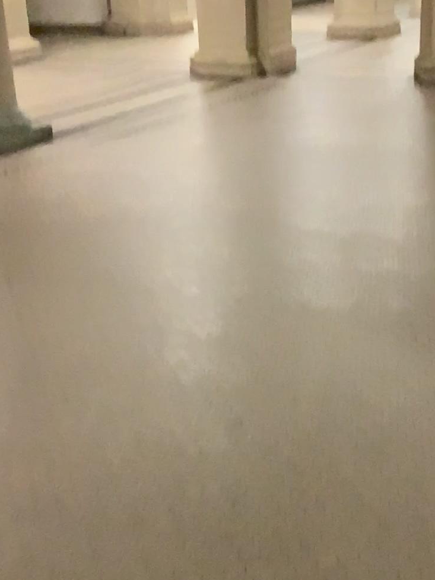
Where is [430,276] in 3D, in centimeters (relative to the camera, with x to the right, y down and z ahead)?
(100, -6, 439)

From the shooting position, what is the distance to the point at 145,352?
3.71 metres

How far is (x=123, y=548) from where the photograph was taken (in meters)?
2.45

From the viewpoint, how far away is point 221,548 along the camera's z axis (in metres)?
2.42

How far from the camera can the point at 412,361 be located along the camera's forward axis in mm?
3491

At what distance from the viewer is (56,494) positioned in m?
2.72

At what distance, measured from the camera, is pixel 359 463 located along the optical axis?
278 cm

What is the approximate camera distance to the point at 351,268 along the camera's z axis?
4.57 meters

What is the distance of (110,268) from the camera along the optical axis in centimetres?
473

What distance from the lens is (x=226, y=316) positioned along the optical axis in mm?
4034

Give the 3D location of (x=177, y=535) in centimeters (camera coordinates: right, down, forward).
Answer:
(-11, 65, 249)
